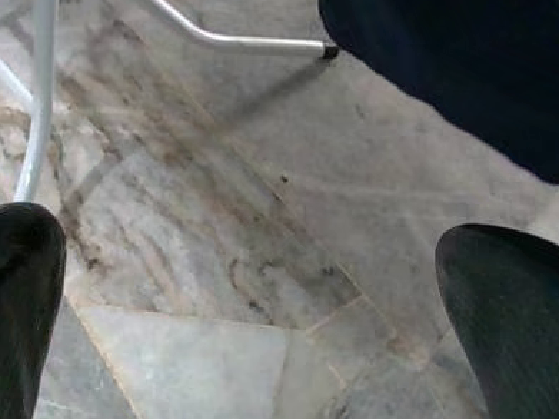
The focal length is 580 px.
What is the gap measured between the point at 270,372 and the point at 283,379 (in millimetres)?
17

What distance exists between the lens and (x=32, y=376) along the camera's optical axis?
82 mm

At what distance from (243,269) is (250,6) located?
44.8 cm

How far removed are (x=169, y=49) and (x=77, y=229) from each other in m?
0.327

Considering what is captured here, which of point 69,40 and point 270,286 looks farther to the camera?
point 69,40

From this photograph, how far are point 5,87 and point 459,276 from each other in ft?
3.052

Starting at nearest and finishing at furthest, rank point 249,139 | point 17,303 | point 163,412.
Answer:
point 17,303, point 163,412, point 249,139

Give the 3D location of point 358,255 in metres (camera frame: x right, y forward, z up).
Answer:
(0.101, 0.769, -0.060)

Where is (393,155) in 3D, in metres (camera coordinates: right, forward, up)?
(0.159, 0.831, 0.076)

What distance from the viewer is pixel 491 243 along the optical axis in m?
0.090

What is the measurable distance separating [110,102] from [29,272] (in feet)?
2.755

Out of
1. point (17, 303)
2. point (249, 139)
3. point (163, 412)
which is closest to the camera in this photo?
point (17, 303)

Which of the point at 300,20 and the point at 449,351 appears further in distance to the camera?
the point at 300,20

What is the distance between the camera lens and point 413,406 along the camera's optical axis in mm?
691

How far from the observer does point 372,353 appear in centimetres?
71.6

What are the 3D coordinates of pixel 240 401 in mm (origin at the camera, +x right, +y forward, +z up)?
(-46, 687, -227)

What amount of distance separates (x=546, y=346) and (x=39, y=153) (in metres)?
0.721

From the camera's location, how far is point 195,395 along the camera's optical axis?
2.258 ft

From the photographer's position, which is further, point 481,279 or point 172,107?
point 172,107

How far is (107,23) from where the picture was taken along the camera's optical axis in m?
0.932

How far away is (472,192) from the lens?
80.8cm

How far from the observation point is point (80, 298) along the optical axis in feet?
2.425

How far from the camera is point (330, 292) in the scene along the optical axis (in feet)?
2.451
